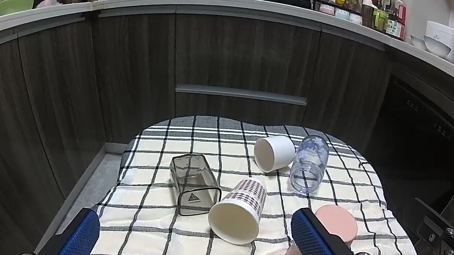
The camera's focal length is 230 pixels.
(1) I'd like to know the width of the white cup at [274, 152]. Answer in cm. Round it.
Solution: approximately 9 cm
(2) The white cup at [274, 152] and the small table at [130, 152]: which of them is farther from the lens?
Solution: the small table
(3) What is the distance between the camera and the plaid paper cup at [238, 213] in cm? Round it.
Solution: approximately 29 cm
